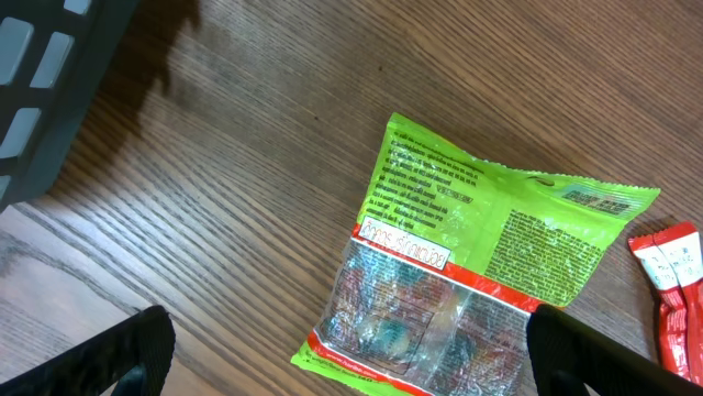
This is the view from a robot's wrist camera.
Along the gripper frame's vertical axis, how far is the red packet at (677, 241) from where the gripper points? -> down: 4 centimetres
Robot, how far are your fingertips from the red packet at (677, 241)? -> 22 centimetres
